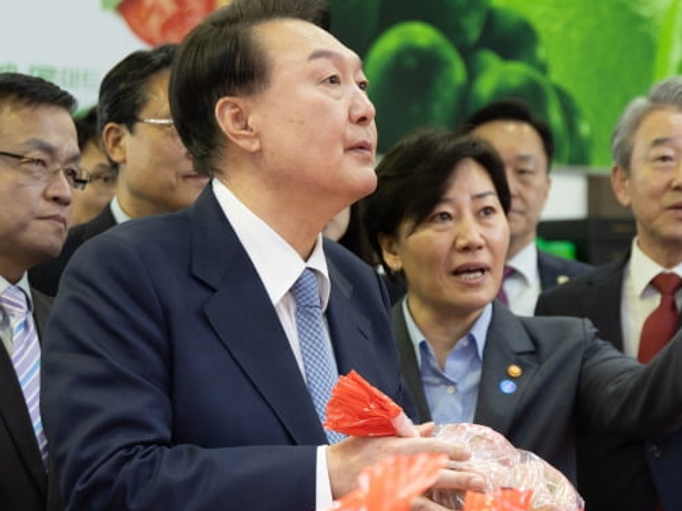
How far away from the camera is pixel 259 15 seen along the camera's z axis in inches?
97.9

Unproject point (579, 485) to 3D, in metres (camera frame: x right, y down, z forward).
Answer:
(0.47, 0.46, 3.40)

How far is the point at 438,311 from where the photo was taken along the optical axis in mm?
3287

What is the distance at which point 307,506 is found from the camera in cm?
208

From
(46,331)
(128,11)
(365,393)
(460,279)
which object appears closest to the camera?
(365,393)

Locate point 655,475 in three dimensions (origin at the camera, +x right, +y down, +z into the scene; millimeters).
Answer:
(605, 423, 3277)

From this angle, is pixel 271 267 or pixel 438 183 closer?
pixel 271 267

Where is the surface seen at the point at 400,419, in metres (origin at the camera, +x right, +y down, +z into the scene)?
(0.07, 0.19, 1.97)

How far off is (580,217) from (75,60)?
1.95 metres

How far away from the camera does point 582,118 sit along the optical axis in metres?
6.82

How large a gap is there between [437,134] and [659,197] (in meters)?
0.61

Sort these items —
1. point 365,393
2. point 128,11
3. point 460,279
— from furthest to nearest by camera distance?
point 128,11 → point 460,279 → point 365,393

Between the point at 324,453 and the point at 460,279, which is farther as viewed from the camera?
the point at 460,279

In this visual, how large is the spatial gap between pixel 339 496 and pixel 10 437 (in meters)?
1.18

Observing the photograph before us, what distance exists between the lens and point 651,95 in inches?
155

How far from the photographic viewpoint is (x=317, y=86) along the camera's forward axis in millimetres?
2418

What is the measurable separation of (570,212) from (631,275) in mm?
3097

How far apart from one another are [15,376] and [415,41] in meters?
3.47

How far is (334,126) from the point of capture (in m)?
2.40

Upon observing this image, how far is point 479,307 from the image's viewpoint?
3.25 meters

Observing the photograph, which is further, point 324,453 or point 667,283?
point 667,283

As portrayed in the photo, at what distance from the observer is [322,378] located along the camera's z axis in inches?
94.5

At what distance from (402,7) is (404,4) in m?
0.02
